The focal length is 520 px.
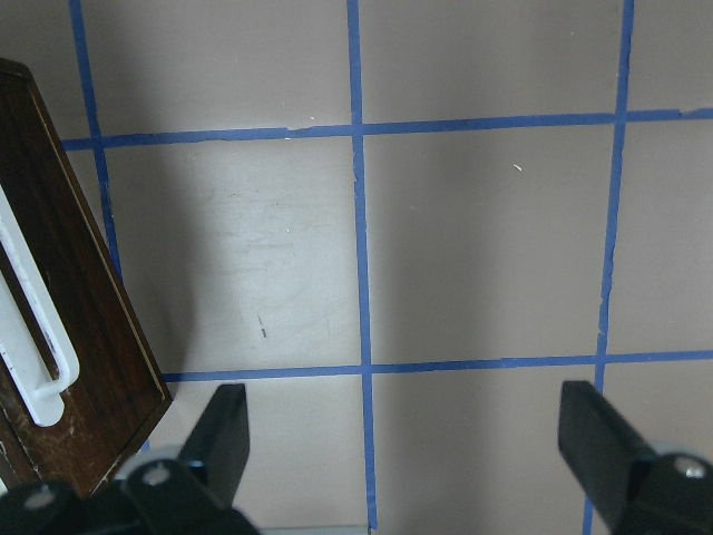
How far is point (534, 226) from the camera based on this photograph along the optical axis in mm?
498

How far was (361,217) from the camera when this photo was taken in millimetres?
494

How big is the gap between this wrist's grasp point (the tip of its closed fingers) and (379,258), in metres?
0.348

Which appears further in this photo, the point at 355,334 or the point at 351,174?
the point at 355,334

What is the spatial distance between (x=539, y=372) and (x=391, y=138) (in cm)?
28.0

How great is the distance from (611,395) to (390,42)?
41.3 cm

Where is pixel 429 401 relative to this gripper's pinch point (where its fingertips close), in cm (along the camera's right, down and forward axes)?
(5.5, 10.3, 38.3)

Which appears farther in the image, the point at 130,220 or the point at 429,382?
the point at 429,382

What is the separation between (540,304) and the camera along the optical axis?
20.36 inches

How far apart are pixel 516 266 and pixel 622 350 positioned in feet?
0.475

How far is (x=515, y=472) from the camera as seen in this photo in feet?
1.849

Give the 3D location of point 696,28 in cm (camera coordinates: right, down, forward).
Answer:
(29.1, -20.8, 45.5)

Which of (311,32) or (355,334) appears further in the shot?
(355,334)

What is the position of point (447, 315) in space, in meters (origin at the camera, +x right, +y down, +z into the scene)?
(0.081, 0.050, 0.519)

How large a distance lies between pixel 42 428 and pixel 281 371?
223mm

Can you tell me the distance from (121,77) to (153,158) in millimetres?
74

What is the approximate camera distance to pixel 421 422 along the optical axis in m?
0.548

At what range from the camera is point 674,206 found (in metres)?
0.494

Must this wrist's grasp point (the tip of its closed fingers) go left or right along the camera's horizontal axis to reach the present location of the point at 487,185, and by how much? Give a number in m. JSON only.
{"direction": "right", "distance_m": 0.102}

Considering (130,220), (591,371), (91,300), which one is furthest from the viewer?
(591,371)

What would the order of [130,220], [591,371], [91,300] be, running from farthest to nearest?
[591,371] > [130,220] > [91,300]

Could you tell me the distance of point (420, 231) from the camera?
49.8 cm

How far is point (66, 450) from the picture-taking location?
370mm

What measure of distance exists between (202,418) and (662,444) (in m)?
0.583

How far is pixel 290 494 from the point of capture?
1.862ft

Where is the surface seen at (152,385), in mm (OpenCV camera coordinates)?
(-208, 117, 509)

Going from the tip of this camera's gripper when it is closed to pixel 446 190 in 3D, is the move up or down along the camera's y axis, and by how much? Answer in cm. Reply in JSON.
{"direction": "up", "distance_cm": 10.9}
